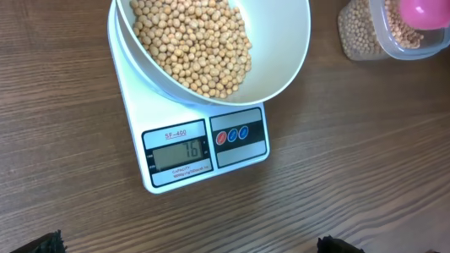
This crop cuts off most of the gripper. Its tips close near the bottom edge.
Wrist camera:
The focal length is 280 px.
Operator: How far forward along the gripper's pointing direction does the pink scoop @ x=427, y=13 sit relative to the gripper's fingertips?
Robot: 11.9 in more.
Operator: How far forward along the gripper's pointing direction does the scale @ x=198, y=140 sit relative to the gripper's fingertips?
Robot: 7.3 in more.
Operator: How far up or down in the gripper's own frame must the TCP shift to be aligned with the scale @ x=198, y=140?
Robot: Go 1.6 in down.
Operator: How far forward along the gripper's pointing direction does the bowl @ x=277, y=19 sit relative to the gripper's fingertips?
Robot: 8.6 in more.
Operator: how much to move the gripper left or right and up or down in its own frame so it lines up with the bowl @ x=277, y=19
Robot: It's 3.0 in right and 2.8 in up.
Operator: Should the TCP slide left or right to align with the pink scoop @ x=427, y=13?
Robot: That's right.
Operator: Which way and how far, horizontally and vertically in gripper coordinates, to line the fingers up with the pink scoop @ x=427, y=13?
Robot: Go 11.0 in right and 3.1 in up.
